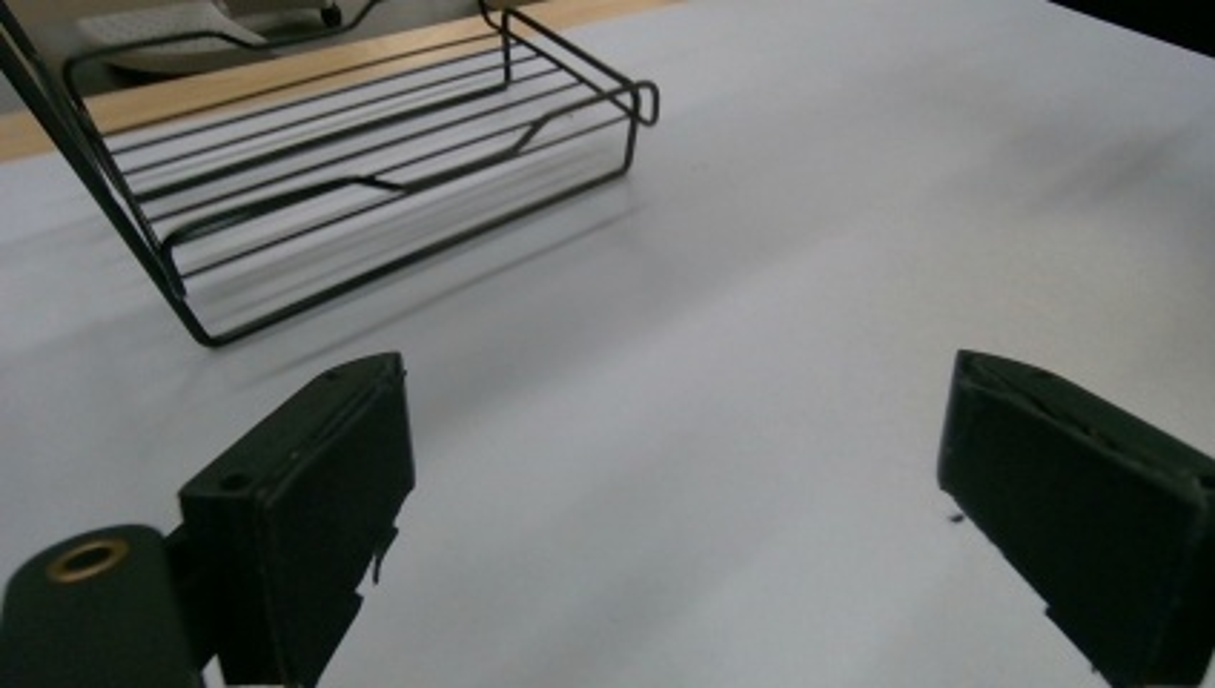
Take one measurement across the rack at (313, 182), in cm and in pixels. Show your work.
Physical size ≈ 20.6 cm
Edge pixels: (78, 173), (623, 173)
Size in the image = 623 − 78 = 545 px
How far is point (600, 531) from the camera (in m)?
0.18
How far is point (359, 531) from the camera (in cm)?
7.6
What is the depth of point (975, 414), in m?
0.08
